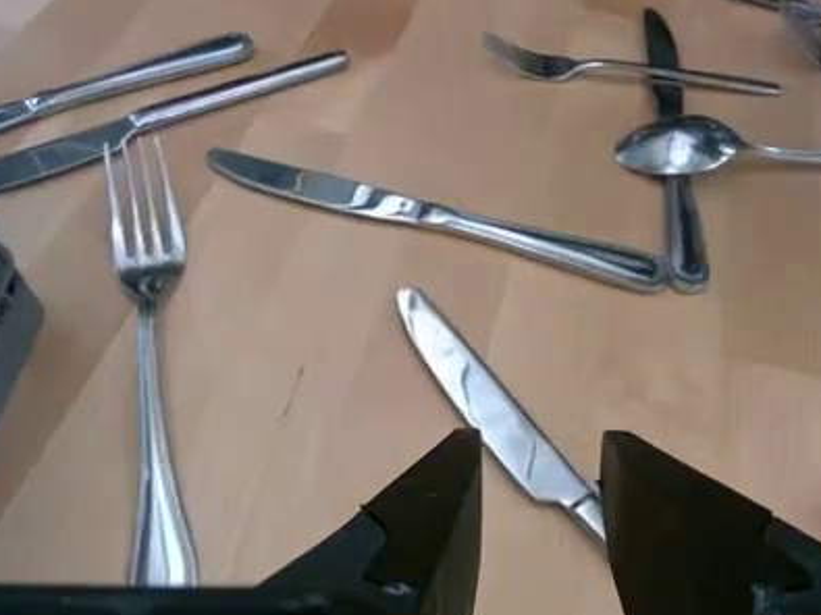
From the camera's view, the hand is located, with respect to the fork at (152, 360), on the right.
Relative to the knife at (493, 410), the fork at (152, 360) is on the left in the image.
